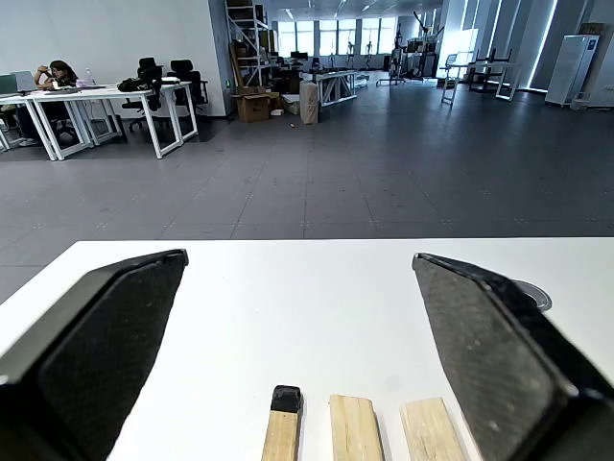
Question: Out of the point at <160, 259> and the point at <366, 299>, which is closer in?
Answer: The point at <160, 259> is closest.

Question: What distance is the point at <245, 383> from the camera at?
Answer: It's 28.6 centimetres away.

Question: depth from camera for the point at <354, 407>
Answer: Around 24.4 centimetres.

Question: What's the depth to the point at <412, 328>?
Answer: 33.7 centimetres, roughly.

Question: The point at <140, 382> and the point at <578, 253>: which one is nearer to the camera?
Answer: That's the point at <140, 382>.

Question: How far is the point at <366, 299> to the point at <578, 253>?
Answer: approx 35.3 centimetres

